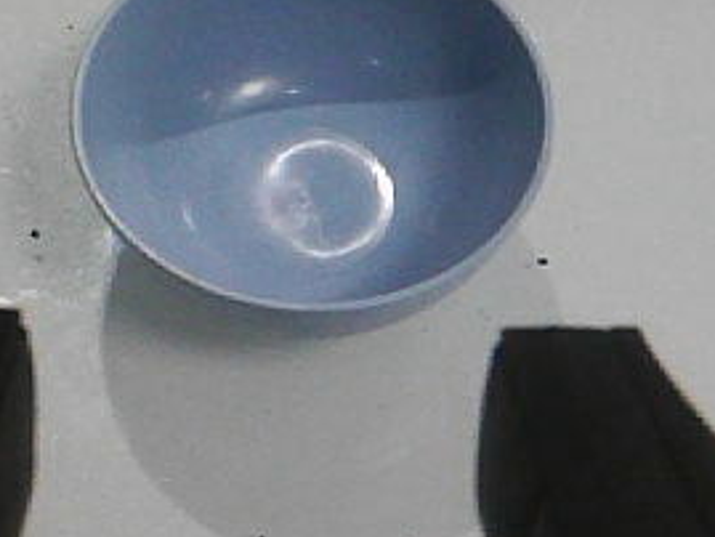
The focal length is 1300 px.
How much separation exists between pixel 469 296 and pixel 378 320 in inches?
1.93

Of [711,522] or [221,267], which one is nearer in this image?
[711,522]

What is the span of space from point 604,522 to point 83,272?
32.2 cm

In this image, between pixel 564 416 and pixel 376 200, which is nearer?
pixel 564 416

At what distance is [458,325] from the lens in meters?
0.397

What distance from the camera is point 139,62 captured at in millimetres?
395

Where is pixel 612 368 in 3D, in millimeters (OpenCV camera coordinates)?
(20, 8, 108)

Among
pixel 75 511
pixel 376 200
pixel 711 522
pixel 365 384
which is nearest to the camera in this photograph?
pixel 711 522

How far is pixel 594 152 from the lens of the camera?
429 mm

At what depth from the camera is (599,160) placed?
0.428m

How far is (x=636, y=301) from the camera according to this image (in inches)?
15.86

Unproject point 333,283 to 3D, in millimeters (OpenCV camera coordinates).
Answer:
(-7, 4, 397)

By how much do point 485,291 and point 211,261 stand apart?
3.29 inches

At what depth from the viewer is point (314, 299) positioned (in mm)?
393

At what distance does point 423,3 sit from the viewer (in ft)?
1.331

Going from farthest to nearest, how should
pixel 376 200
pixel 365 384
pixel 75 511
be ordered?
pixel 376 200, pixel 365 384, pixel 75 511

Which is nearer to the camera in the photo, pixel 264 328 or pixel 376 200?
pixel 264 328

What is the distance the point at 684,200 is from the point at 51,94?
0.685 ft

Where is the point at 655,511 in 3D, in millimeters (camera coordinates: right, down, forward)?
(20, 16, 93)

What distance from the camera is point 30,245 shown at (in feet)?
1.315

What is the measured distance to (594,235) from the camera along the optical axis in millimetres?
414

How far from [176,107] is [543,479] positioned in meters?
0.331

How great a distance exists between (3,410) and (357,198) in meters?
0.316
